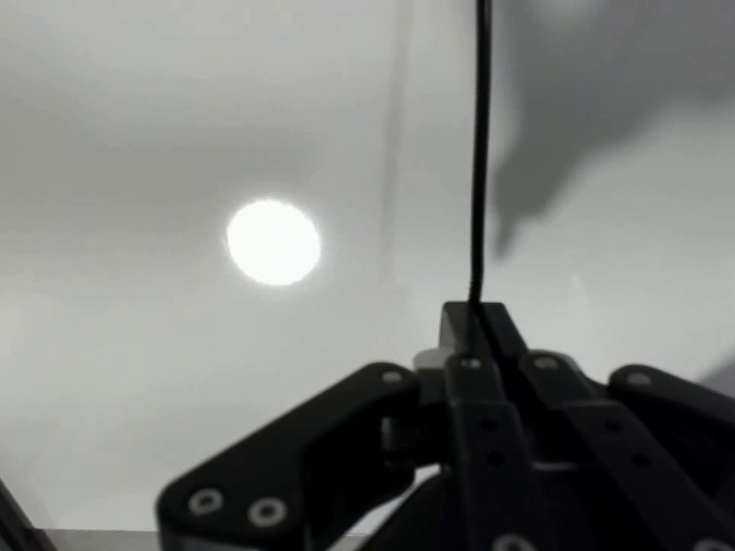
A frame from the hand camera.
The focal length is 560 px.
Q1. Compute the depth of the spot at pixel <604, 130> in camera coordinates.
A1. 17.7 centimeters

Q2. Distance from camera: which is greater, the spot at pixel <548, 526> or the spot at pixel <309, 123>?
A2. The spot at pixel <309, 123>

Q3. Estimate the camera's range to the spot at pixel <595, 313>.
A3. 21.7 centimeters

